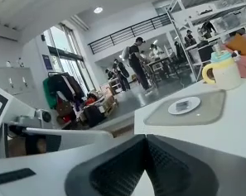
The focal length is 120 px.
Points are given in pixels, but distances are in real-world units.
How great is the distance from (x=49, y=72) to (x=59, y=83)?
733 millimetres

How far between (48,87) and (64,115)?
2.463 feet

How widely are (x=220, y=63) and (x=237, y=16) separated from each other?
7.322 feet

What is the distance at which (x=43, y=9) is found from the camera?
6.489 ft

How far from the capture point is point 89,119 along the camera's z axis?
2614 millimetres

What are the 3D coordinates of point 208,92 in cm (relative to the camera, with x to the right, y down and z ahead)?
(41.3, -1.5, 52.6)

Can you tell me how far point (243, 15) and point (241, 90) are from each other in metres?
2.434

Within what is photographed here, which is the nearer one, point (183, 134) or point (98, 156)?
point (98, 156)

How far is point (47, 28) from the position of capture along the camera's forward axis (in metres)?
2.196

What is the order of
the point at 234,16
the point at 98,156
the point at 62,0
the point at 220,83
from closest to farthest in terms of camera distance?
1. the point at 98,156
2. the point at 220,83
3. the point at 234,16
4. the point at 62,0

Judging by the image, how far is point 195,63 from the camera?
6.816 feet

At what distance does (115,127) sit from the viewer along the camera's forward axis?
2370 mm

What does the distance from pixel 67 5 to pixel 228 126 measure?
289.5 centimetres

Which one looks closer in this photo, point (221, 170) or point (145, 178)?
point (221, 170)

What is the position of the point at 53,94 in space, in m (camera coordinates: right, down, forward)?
(-1.602, -0.033, 2.826)

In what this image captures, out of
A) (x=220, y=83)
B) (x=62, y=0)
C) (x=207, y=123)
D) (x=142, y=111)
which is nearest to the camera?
(x=207, y=123)

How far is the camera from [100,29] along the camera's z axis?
461.4 cm

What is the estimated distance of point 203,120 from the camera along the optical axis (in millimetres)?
368

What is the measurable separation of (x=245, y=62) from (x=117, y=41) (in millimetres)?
4409

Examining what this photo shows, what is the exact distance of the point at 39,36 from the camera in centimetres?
312.8

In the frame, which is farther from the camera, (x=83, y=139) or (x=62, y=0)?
(x=62, y=0)

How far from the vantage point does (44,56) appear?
10.497 feet

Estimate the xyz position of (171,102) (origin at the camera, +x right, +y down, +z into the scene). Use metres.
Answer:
(0.267, 0.029, 0.663)
